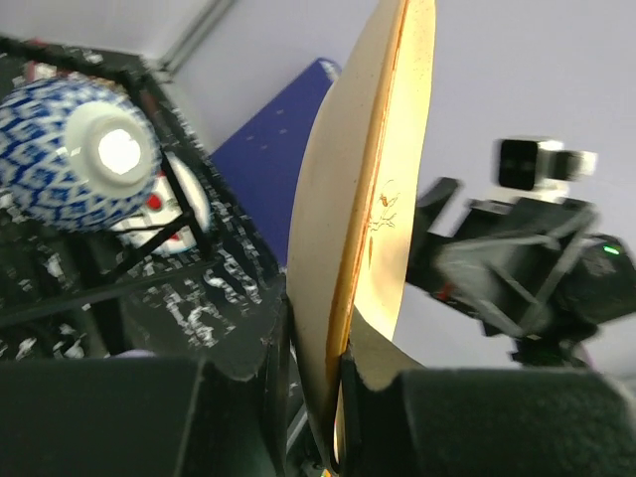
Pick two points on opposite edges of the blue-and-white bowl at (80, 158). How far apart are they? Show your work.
Actual size ~ 10.8 cm
Edges: (80, 80), (80, 231)
Size in pixels = 231 - 80 = 151 px
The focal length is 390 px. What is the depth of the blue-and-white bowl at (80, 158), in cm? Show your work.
Depth = focal length * actual size / size in pixels = 390 * 10.8 / 151 = 27.9 cm
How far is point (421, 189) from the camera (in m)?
0.741
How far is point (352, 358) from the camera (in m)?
0.081
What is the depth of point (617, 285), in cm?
30.2
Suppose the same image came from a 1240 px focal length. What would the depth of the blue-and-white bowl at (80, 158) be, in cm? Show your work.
Depth = focal length * actual size / size in pixels = 1240 * 10.8 / 151 = 88.7 cm
